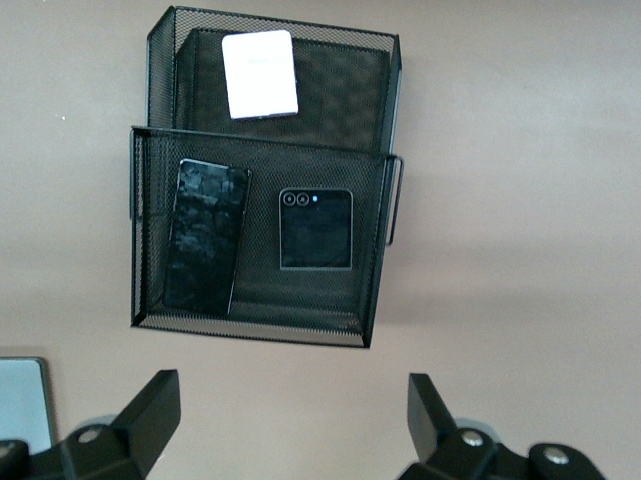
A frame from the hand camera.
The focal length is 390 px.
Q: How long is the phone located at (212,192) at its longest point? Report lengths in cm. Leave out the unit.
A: 15.2
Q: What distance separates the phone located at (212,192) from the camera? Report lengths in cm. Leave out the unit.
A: 38.0
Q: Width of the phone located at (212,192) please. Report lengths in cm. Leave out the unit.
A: 6.9
